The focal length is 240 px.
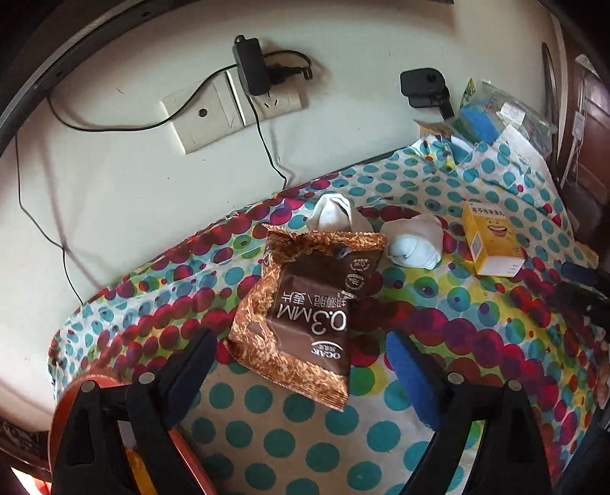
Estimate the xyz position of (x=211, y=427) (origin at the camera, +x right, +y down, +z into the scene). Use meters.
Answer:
(-0.076, 0.139, 0.152)

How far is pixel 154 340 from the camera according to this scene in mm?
221

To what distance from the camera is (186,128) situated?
0.755 ft

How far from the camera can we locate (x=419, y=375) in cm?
7.2

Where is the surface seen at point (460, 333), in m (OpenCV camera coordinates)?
(0.136, 0.060, 0.160)

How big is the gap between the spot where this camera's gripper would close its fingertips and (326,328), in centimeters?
2.3

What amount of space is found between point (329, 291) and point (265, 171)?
0.246 meters

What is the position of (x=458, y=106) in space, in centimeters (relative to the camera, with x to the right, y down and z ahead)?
(36.3, -36.1, 35.7)

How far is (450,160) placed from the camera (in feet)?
1.013

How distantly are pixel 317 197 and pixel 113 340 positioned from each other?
0.354m

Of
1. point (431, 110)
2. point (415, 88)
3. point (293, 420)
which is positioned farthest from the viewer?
point (431, 110)

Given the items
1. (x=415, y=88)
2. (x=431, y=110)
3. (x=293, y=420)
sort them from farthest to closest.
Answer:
(x=431, y=110) → (x=415, y=88) → (x=293, y=420)

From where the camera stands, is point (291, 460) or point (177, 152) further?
point (177, 152)

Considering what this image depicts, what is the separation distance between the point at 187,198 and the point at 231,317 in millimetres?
187

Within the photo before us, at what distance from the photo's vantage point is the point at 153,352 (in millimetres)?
211

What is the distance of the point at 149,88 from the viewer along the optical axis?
175 mm

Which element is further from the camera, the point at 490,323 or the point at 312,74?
the point at 312,74

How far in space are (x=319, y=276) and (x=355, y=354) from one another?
0.255 feet

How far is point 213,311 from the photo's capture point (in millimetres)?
233

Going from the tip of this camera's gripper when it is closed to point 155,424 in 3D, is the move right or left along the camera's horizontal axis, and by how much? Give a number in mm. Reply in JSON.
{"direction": "left", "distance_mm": 41}

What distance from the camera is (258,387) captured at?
172 mm

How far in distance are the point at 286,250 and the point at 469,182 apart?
318 mm

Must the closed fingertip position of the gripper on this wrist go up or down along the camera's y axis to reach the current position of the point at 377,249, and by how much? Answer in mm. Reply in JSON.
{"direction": "up", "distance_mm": 43}

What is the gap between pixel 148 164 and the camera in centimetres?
23.8

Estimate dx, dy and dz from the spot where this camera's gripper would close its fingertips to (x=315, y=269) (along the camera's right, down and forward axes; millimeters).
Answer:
(9, -31, 19)

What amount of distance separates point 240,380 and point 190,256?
7.02 inches

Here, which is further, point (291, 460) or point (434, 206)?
point (434, 206)
